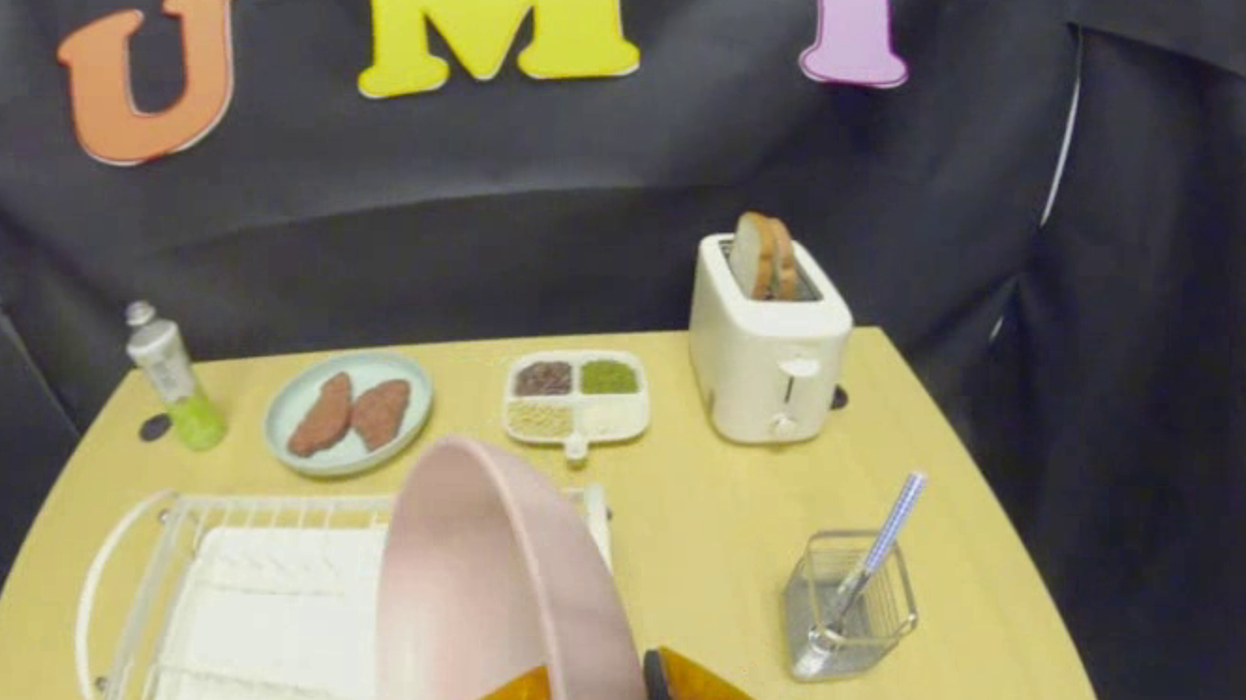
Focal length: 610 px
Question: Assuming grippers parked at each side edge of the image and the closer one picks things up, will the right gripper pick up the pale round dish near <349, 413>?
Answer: no

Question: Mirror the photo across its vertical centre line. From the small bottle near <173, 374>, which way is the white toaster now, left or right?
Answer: left

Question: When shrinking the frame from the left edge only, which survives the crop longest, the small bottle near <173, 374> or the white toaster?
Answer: the white toaster

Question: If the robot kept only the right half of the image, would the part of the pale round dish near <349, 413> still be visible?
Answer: no

